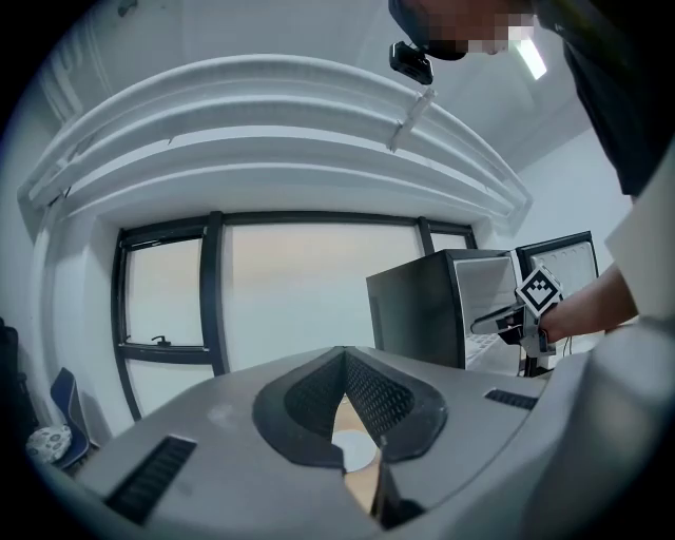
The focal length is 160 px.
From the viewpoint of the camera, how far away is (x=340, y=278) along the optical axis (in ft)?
3.52

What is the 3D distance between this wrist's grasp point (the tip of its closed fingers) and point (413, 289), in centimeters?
28.6

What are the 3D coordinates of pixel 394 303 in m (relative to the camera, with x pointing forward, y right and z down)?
(0.419, 0.151, 0.092)

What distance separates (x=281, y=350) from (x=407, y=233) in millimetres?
1340

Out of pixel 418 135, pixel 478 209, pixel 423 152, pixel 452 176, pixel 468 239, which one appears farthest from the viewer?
pixel 468 239

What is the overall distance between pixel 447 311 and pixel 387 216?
1163mm

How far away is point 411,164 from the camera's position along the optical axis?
984 mm

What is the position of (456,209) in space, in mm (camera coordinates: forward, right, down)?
(1262, 1098, -572)

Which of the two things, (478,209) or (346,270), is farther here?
(478,209)

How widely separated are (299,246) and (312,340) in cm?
61.5

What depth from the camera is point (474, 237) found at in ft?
5.34

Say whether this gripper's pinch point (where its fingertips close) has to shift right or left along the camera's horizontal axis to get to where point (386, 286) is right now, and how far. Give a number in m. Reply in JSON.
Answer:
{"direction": "right", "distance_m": 0.128}

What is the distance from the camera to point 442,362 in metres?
0.27

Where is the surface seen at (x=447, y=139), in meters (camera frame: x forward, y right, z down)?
(0.738, 0.693, -0.838)

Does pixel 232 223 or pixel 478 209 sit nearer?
pixel 232 223

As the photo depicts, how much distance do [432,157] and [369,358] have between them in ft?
4.28

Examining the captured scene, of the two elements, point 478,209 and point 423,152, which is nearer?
point 423,152

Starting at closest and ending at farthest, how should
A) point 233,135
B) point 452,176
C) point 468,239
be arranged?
point 233,135 → point 452,176 → point 468,239

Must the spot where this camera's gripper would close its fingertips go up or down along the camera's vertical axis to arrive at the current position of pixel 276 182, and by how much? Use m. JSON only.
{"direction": "up", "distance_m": 0.531}

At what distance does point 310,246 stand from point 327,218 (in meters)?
0.24

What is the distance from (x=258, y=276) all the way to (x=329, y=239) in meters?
0.54

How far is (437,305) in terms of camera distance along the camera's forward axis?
284 mm

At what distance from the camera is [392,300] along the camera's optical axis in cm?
42.9

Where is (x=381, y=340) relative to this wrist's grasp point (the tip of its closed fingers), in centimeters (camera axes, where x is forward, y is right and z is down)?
(38.9, 13.0, 18.3)

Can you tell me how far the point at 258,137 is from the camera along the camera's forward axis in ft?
2.14

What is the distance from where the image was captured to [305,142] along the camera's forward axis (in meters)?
0.75

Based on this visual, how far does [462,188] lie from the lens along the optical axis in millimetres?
1245
